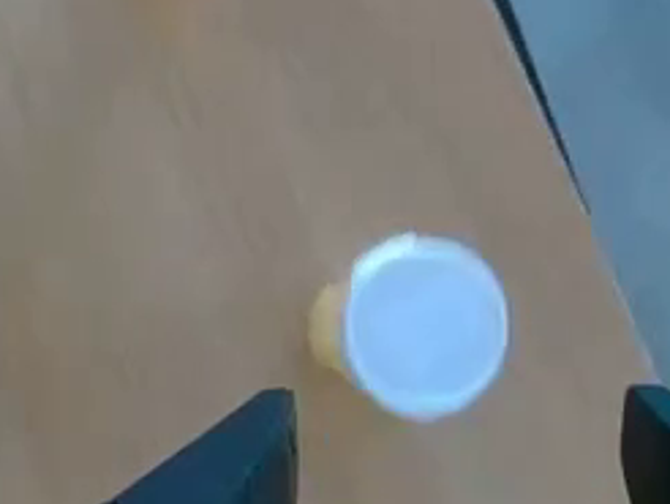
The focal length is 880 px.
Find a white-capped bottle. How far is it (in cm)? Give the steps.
Location: (426, 328)
Edges: (348, 271), (494, 376)
Apparent size = √((494 - 348)² + (376 - 271)²) = 180 px
Real size ≈ 2.8 cm
Depth = focal length × real size / apparent size = 880 × 2.8 / 180 = 13.7 cm
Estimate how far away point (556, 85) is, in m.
1.281
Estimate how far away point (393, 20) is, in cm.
20.0
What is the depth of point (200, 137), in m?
0.189
